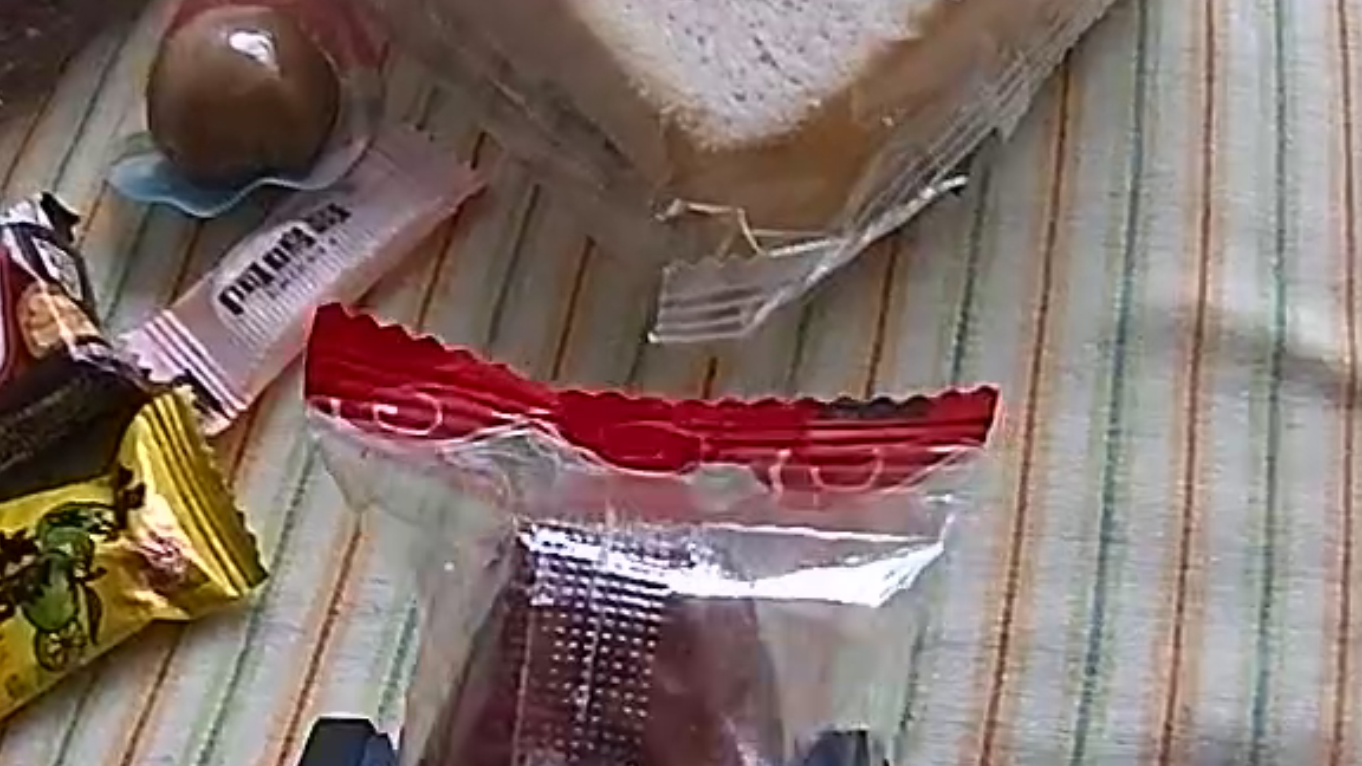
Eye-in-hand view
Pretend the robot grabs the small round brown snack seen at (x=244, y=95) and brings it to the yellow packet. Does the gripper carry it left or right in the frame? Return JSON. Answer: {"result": "left"}
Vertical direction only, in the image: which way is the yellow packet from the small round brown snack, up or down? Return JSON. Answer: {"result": "down"}
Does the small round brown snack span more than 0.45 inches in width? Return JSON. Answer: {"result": true}
